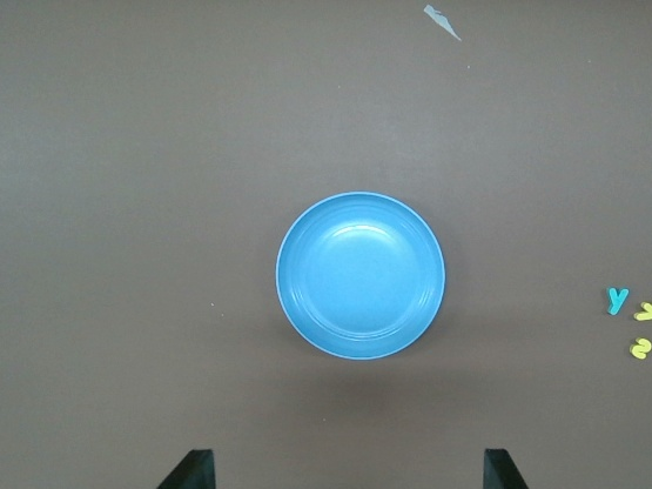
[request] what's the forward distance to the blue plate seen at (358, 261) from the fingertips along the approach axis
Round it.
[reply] 39 cm.
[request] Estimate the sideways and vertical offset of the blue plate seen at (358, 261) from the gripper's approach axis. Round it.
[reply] Left: 2 cm and up: 6 cm.
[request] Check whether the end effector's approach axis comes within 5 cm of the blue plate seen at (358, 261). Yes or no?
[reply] No.
